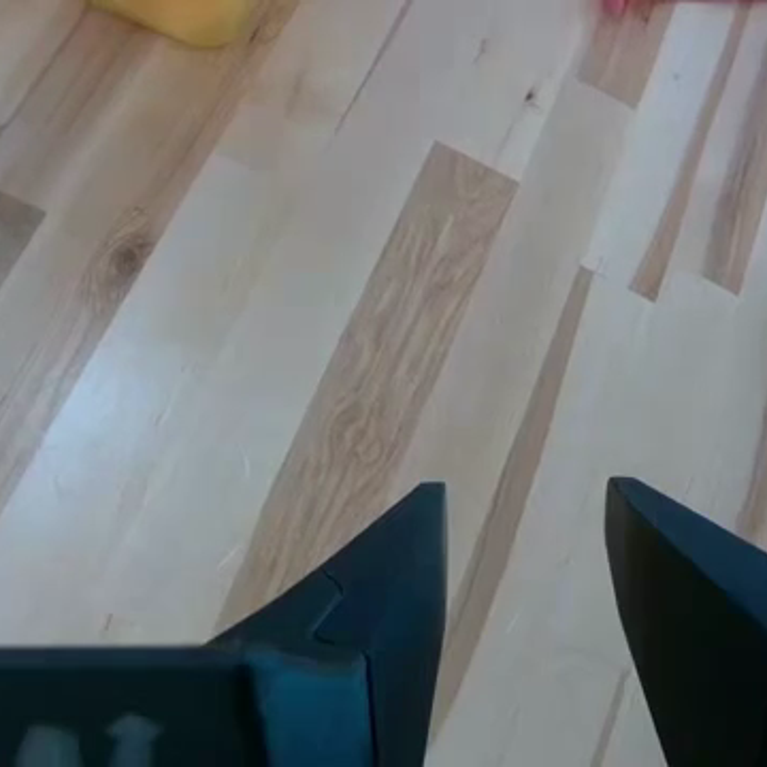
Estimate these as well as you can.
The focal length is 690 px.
Operator: On which side, left or right, of the fingers is the yellow towel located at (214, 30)?
Robot: Left.
Operator: How deep is the yellow towel relative to the fingertips, in the gripper's pointing direction? No need to be exact. Say it as you would aloud.
Robot: Two hundred forty-three millimetres.
Operator: up or down in the cam view to aim at the yellow towel
Robot: Up.
